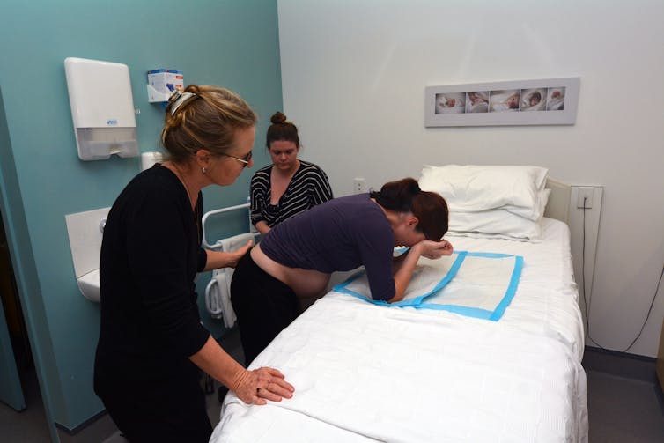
I want the one farther from the camera, the black long-sleeve top at (150, 283) or the surface at (351, 217).
1. the surface at (351, 217) 2. the black long-sleeve top at (150, 283)
1. the surface at (351, 217)
Need depth of the blue-edged absorbent pad from the camera.
1. 1.3 metres 2. 0.9 metres 3. 0.6 metres 4. 1.9 metres
4. 1.9 metres
Guess how far the paper towel dispenser is from the lens.
1. 2.1 metres 2. 1.0 metres 3. 0.5 metres
1. 2.1 metres
Could you check which is nearer to the camera, the white pillow at (488, 188) or the pregnant woman in purple top at (333, 252)?
1. the pregnant woman in purple top 2. the white pillow
1. the pregnant woman in purple top
